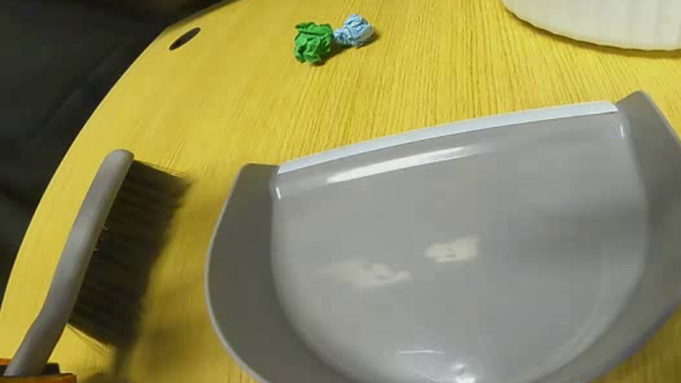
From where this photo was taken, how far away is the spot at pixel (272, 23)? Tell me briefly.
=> Its depth is about 421mm.
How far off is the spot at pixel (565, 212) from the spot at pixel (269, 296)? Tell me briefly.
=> About 137mm, straight-line.
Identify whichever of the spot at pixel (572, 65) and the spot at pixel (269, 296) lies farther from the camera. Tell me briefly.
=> The more distant is the spot at pixel (572, 65).
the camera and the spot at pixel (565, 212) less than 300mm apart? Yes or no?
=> yes
